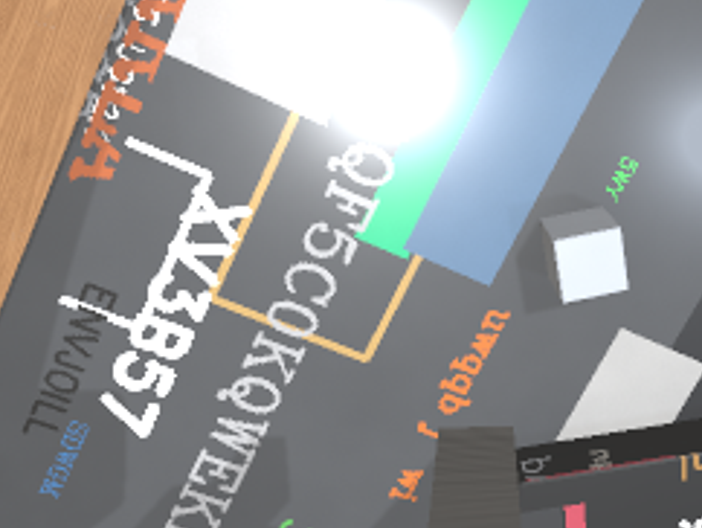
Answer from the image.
Which one is more in the foreground, pixel [665, 387] or the cube at [584, 253]?
The cube at [584, 253], I think.
Tell me the distance from the camera to the box at [651, 506]. I need it in m.
Depth: 0.274 m.
From this vantage point, how far off is pixel [326, 506], in m?
Close to 0.302 m.
Say the depth of pixel [343, 129]. I need it in m.
Approximately 0.247 m.
Which one is deeper in the image, pixel [245, 474] or pixel [355, 71]?
The farther one is pixel [245, 474].
Camera-to-pixel [102, 509] range, in m?
It's 0.304 m away.
